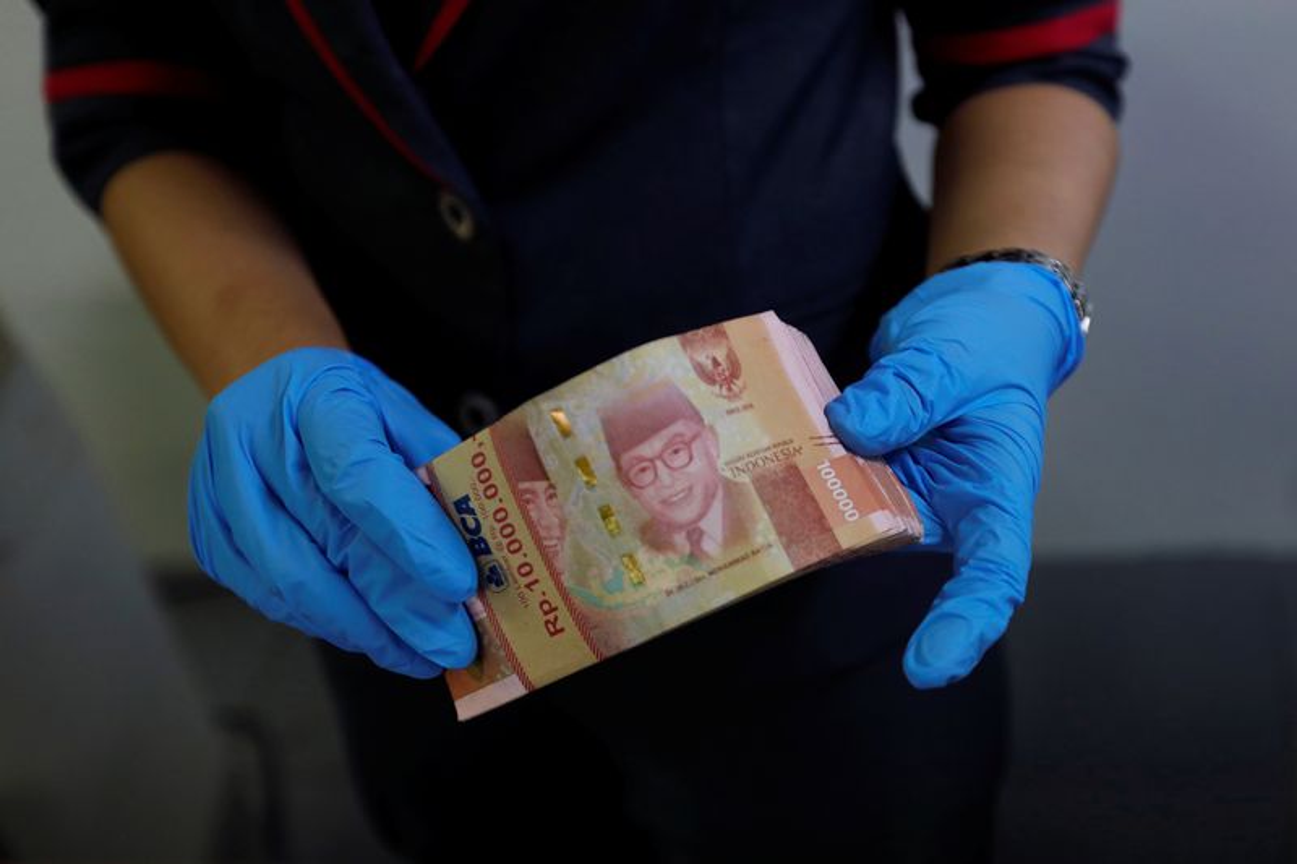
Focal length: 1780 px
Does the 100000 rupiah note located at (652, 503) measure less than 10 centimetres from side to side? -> yes
